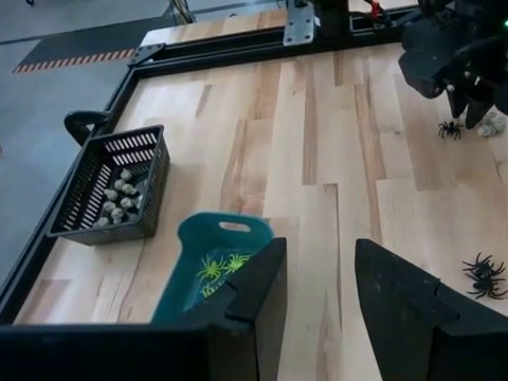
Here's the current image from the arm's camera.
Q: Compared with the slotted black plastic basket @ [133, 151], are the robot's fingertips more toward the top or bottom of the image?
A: bottom
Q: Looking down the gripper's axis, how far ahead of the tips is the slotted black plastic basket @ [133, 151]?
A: 36.6 centimeters
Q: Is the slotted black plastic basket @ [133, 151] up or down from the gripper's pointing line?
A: down
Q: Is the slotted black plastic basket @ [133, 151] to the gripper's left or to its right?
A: left
